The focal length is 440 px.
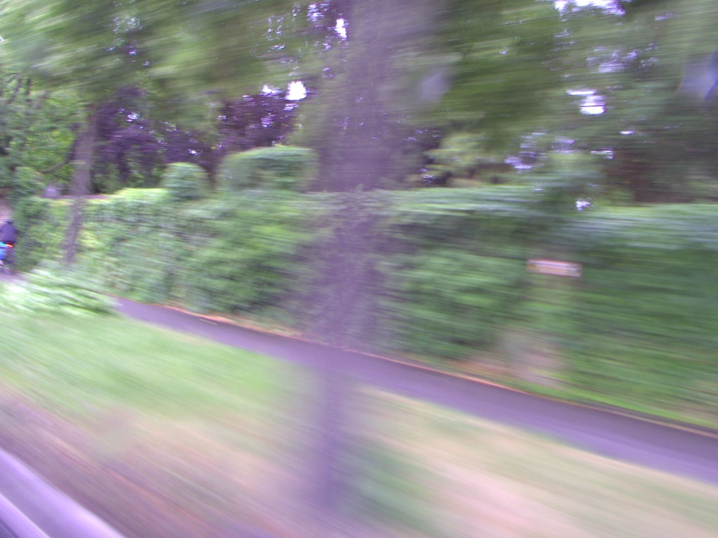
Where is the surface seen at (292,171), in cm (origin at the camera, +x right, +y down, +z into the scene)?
(-143, -203, 967)

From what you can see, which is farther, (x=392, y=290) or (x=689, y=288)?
(x=392, y=290)

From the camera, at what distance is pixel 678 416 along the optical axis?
5.34 meters

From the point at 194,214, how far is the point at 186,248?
90 cm

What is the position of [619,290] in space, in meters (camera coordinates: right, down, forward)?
(3.47, 0.27, 5.81)

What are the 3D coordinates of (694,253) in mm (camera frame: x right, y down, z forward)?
(4101, -181, 5332)

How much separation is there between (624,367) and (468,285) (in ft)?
7.50

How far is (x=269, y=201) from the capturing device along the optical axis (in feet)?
30.8

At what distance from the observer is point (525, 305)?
6444 millimetres

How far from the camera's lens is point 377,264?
7.05 ft

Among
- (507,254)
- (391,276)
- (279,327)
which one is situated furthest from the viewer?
(279,327)

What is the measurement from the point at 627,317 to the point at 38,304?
847 centimetres

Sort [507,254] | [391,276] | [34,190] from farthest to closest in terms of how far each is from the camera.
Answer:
1. [34,190]
2. [391,276]
3. [507,254]

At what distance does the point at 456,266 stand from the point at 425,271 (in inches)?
20.8

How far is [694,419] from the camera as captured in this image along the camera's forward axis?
16.8ft

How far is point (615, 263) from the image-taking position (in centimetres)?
584

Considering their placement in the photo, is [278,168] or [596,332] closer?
[596,332]

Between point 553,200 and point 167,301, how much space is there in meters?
8.66

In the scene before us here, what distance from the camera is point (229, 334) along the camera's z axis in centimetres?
798

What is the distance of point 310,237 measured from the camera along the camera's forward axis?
26.6 feet

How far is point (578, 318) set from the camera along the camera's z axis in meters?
6.06

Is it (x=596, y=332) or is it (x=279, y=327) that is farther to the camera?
(x=279, y=327)

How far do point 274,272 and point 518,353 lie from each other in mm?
4790
